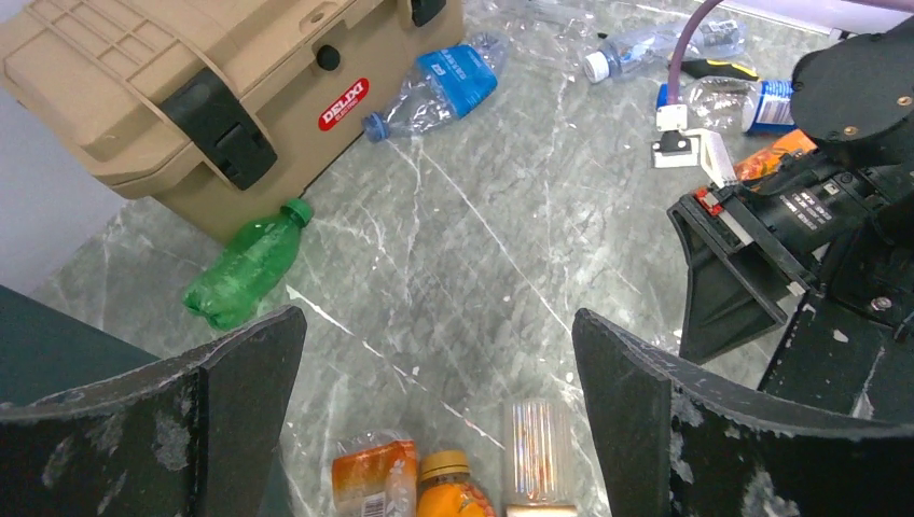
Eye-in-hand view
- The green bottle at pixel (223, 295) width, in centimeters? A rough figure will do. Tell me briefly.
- Edge to edge, the green bottle at pixel (223, 295) spans 6 cm.
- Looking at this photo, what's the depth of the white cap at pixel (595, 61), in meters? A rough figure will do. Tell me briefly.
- The white cap at pixel (595, 61) appears at a camera distance of 0.53 m.
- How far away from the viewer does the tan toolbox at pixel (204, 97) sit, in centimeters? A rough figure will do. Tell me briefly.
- In camera coordinates, the tan toolbox at pixel (204, 97) has a depth of 36 cm.
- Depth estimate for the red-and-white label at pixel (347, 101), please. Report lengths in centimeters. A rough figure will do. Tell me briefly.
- In camera coordinates, the red-and-white label at pixel (347, 101) has a depth of 52 cm.
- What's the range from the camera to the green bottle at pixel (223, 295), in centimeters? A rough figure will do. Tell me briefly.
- In camera coordinates, the green bottle at pixel (223, 295) has a depth of 45 cm.
